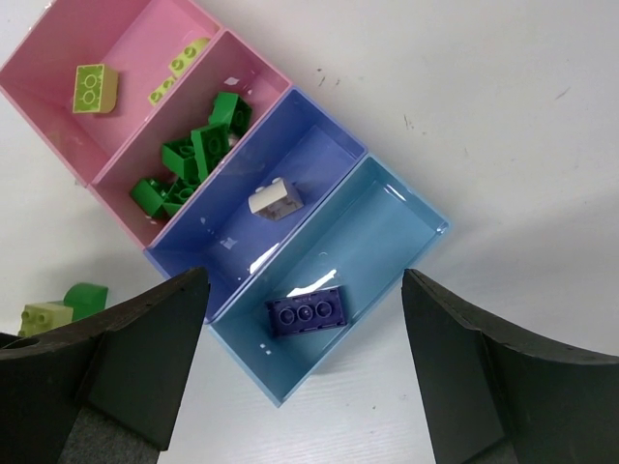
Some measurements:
- I want to know how far the point at column 397, row 330 is from the point at column 14, row 129. Report lengths in millimeters.
= 451
- Give the depth of the point at column 14, row 129 relative to the camera. Report lengths in millimeters.
= 409
- Let me know the depth of the point at column 411, row 378. Report lengths in millimeters.
= 304
- What's the spatial distance between the point at column 356, row 41 and the point at column 411, row 378 in millimeters?
= 294
- Distance, the point at column 42, row 184 to the point at column 593, row 34 in millimeters?
= 530
- For this image, determine the depth of the point at column 397, row 330. Report lengths in millimeters.
= 310
- Now determine: the point at column 584, row 189 or the point at column 356, row 41, which is farther from the camera?
= point at column 356, row 41
- For the point at column 42, row 184 and the point at column 593, row 34, which is farther from the camera?
= point at column 42, row 184
